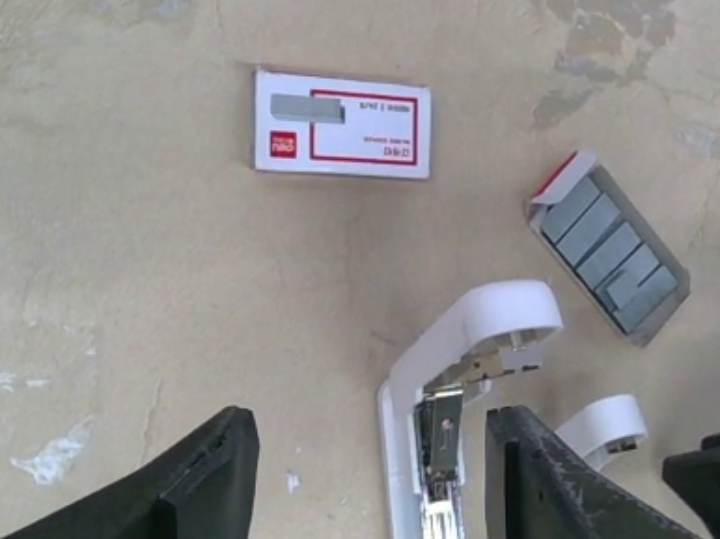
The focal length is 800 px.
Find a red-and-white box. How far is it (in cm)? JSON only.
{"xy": [347, 127], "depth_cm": 30.7}
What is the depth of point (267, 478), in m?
0.313
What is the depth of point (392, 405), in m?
0.316
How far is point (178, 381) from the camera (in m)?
0.301
